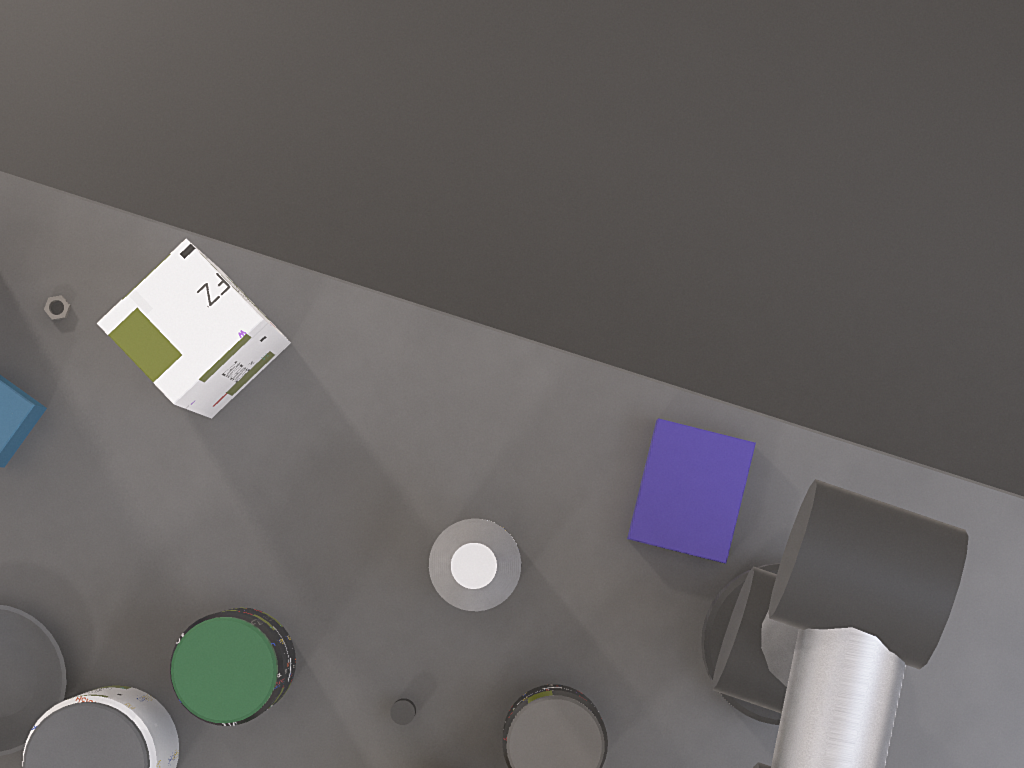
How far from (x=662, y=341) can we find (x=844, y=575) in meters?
1.219

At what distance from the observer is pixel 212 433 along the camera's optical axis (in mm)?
1947

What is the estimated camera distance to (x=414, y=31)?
2.784 meters

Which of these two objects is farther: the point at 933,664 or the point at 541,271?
the point at 541,271

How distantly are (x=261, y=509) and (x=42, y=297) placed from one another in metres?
0.219

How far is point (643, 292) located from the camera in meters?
2.769

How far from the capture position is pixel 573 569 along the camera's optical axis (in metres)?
1.942

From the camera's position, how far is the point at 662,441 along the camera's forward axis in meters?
1.918

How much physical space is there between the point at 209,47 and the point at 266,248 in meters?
0.215

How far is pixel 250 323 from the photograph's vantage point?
173.4 centimetres

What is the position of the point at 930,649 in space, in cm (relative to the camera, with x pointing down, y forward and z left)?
(15.3, 156.8, -24.1)

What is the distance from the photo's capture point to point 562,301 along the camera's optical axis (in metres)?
2.769

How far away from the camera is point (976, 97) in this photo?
277.9cm

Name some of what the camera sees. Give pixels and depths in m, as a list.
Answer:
- nut (51,302): 1.946 m
- jar (232,666): 1.808 m

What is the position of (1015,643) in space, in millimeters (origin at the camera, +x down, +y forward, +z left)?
(185, 1938, -359)

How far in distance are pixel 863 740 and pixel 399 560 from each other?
0.465 meters

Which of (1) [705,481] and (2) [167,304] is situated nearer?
(2) [167,304]

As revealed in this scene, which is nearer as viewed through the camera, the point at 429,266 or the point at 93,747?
the point at 93,747
